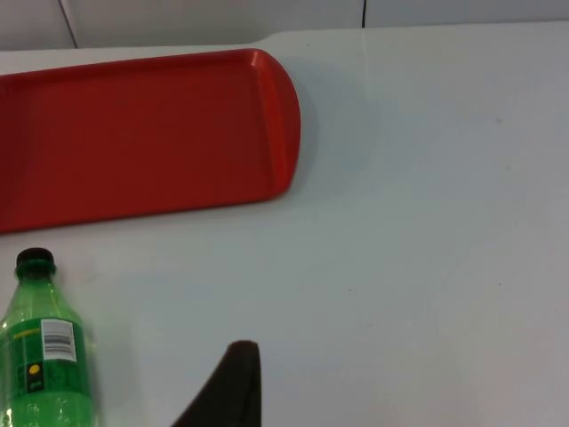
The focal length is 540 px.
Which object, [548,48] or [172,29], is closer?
[548,48]

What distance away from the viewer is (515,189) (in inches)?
20.67

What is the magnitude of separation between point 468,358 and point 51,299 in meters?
0.32

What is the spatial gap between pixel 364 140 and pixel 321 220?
122 millimetres

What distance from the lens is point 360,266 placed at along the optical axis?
1.557ft

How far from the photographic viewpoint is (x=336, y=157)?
0.57 metres

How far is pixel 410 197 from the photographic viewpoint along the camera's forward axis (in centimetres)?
52.4

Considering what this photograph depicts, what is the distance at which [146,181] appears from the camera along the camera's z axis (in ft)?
1.81

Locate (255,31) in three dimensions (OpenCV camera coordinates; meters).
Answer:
(-0.038, -0.267, 0.736)

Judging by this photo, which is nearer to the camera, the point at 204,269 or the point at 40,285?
the point at 40,285

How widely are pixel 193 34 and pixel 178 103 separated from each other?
0.16 meters

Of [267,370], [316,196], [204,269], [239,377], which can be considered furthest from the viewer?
[316,196]

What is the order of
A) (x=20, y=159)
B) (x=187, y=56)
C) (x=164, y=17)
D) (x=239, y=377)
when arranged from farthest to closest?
(x=164, y=17)
(x=187, y=56)
(x=20, y=159)
(x=239, y=377)

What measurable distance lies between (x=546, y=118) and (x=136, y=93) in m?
0.46

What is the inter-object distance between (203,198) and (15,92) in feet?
1.00

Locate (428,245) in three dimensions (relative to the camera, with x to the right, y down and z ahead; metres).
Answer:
(0.130, 0.014, 0.486)

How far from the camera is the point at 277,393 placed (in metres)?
0.40

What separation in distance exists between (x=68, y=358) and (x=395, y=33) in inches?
22.28

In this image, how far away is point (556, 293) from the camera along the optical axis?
44.7 cm

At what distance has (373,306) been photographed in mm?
448

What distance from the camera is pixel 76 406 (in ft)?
1.18

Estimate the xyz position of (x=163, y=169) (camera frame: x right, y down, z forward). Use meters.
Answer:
(-0.125, -0.062, 0.564)
